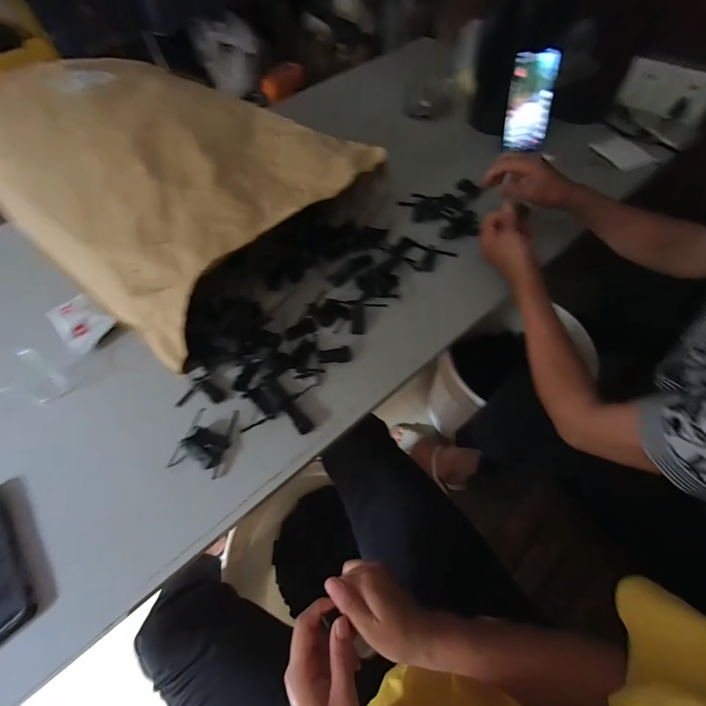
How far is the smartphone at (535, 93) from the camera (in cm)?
65.3
